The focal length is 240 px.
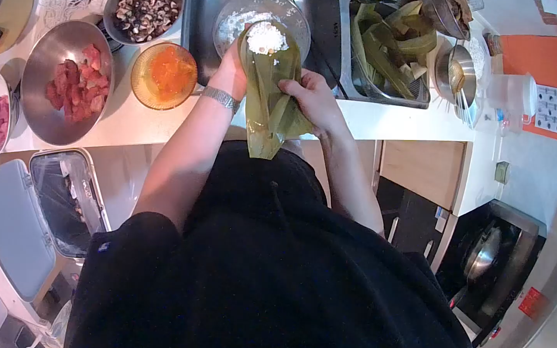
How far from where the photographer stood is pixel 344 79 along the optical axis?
0.571 metres

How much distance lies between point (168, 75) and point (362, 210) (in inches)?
16.62

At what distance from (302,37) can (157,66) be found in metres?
0.412

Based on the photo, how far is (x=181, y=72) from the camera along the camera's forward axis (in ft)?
1.309

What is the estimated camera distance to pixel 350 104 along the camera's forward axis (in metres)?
0.574

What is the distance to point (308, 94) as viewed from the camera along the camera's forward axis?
1.044 ft

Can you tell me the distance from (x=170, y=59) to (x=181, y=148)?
8.09 inches

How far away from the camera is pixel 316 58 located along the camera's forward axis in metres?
0.604

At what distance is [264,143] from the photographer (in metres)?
0.317

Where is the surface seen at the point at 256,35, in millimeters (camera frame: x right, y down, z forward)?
(-32, -217, 327)

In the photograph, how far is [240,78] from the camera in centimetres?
33.0

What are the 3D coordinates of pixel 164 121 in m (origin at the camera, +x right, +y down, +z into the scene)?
(-0.240, -0.109, 0.451)

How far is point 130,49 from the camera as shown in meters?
0.377

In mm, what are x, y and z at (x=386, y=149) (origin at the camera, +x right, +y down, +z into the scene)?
(724, -151, 1463)

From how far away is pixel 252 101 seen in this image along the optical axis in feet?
1.009
